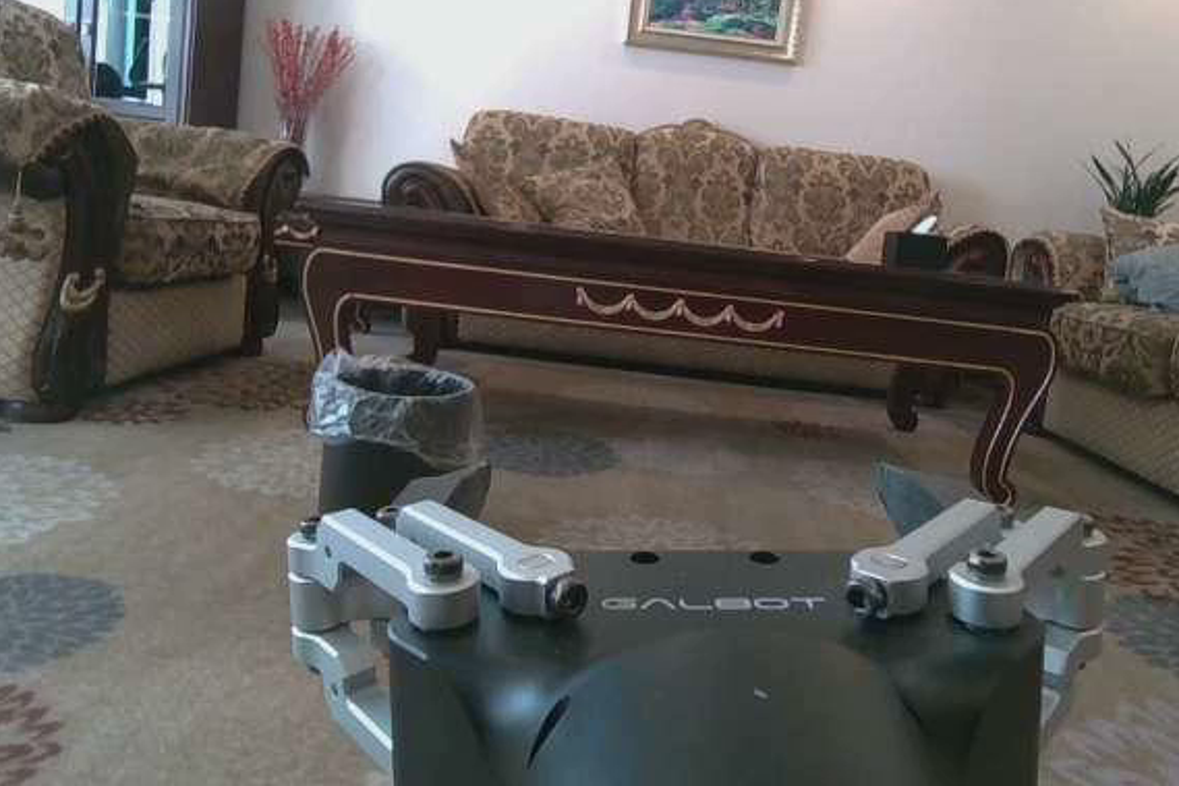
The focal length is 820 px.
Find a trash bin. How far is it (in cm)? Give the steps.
Location: (394, 422)
Edge pixels: (311, 432), (479, 434)
Size in pixels = √((479 - 311)² + (434 - 432)²) = 168 px
True size ≈ 24.4 cm
Depth = focal length × true size / size in pixels = 820 × 24.4 / 168 = 119.1 cm
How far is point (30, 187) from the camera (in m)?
1.50
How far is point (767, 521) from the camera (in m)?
1.56
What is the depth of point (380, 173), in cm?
382.3
